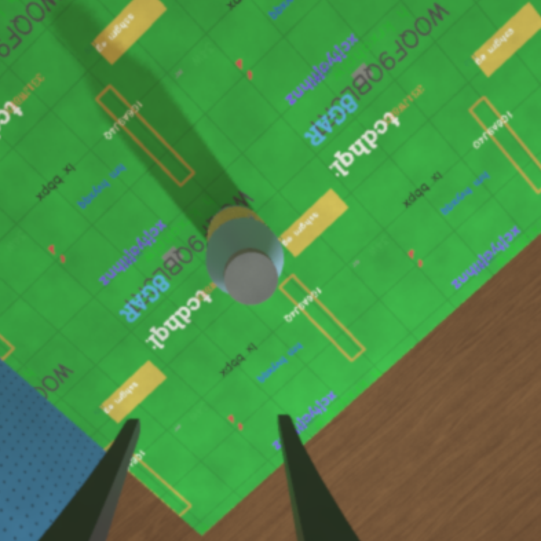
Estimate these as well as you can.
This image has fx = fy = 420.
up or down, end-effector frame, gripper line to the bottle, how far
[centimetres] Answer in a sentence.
In the gripper frame, the vertical correction needed to align with the bottle is 2.7 centimeters up.
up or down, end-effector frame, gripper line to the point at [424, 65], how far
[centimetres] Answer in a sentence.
In the gripper frame, the vertical correction needed to align with the point at [424, 65] is 17.3 centimeters up.
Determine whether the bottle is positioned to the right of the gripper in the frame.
Yes
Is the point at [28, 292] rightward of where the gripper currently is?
No
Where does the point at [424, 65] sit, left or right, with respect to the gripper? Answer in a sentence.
With respect to the fingers, the point at [424, 65] is located on the right.
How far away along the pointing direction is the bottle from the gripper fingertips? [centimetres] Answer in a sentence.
The remaining forward travel before the fingers are even with the bottle is 10.3 centimeters.
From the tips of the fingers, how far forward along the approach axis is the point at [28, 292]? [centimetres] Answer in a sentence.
Projected onto the approach axis, the distance from the fingertips to the point at [28, 292] comes to 26.0 centimeters.
